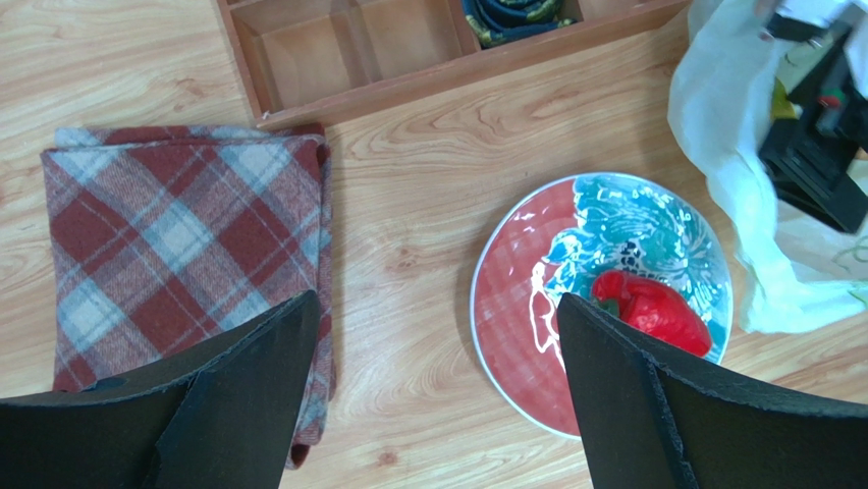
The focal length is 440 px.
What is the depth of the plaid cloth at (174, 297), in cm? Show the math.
Real size: about 21.2 cm
Endpoints: (56, 300), (331, 295)
Size in pixels = sqrt((331 - 56)^2 + (300 - 295)^2) = 275 px
Distance = focal length * real size / size in pixels = 440 * 21.2 / 275 = 33.9 cm
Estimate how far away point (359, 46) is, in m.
0.362
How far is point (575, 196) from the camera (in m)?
0.356
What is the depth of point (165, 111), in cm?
35.9
